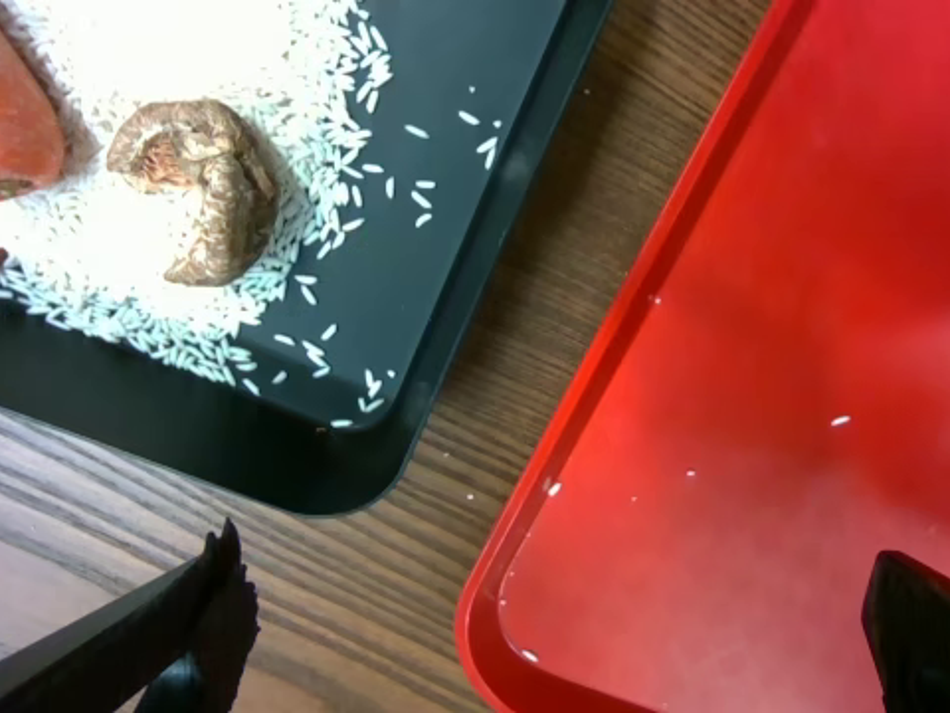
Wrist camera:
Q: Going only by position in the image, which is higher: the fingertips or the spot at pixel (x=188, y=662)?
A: the fingertips
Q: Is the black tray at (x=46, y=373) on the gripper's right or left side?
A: left
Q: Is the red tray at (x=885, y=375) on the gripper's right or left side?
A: right
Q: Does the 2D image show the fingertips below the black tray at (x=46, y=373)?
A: yes
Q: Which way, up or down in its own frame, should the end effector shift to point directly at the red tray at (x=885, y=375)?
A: down
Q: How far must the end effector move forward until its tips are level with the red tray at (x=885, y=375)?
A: 0.128 m
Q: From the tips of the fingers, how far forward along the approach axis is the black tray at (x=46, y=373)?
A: 0.088 m
